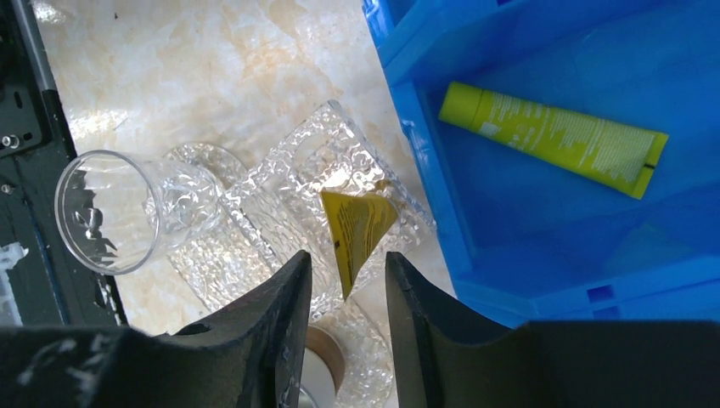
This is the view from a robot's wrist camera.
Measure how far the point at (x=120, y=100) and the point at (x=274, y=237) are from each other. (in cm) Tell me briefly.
About 22.8 cm apart.
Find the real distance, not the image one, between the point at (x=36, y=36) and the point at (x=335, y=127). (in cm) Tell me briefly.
I get 34.3 cm.
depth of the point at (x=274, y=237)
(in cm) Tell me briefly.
That's 23.6 cm.
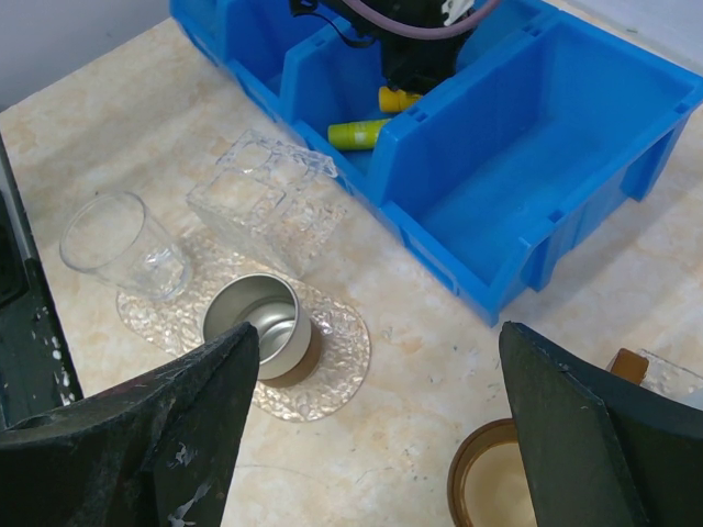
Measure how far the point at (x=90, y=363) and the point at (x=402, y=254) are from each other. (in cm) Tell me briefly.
About 32.5 cm apart.
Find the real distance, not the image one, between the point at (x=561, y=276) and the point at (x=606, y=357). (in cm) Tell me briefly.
I get 8.0 cm.
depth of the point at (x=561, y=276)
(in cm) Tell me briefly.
That's 40.8 cm.
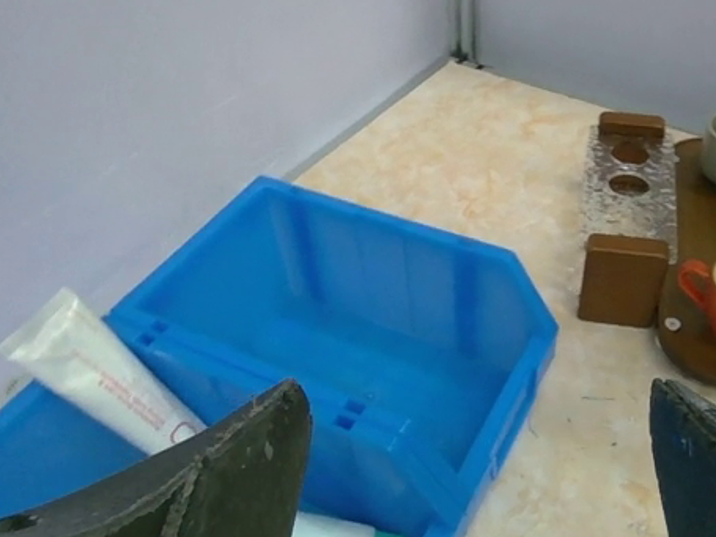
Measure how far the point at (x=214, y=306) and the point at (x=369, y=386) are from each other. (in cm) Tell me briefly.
About 12.2 cm apart.
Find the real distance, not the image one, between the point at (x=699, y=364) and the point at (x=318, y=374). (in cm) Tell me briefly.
I get 27.9 cm.
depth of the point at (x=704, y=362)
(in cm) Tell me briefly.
That's 44.6 cm.
